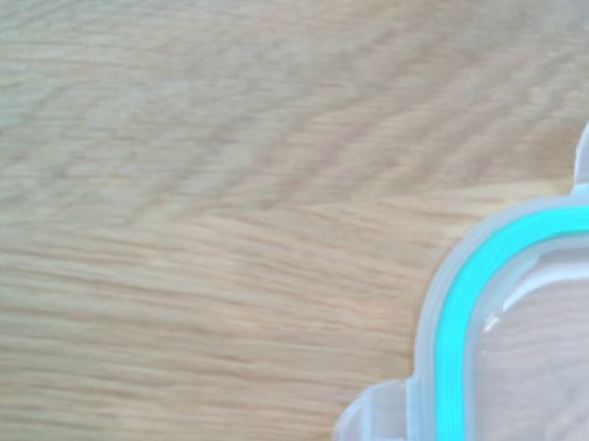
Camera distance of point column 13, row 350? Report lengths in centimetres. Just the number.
15.8
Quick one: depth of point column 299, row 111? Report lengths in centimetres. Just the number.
17.0
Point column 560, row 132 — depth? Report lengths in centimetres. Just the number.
18.1
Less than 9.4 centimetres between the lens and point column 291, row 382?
No
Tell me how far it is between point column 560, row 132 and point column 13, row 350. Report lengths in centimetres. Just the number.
13.2
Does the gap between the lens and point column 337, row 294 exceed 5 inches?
Yes
